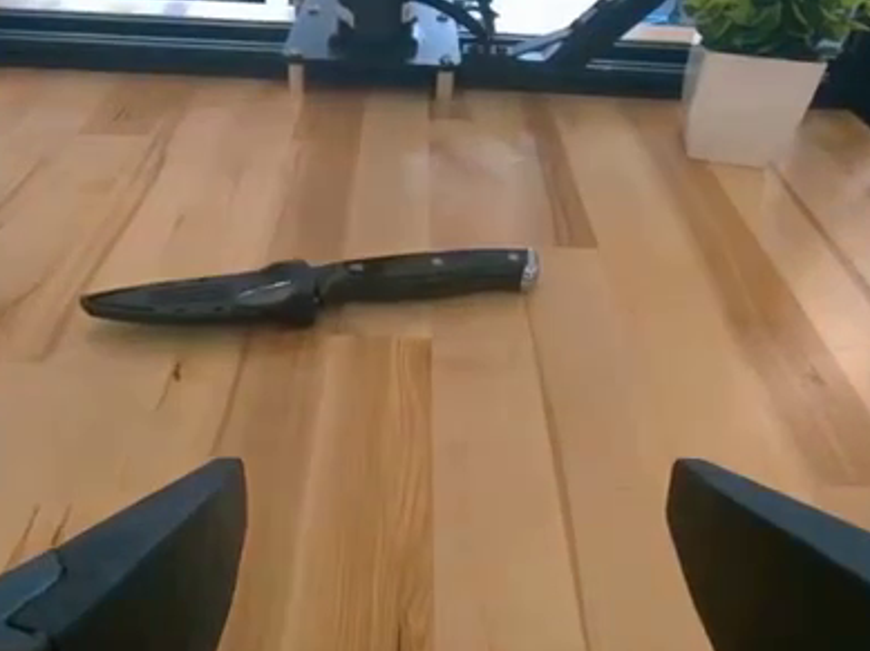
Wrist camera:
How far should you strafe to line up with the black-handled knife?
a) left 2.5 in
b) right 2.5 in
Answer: a
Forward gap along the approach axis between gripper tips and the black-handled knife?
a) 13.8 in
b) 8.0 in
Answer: b
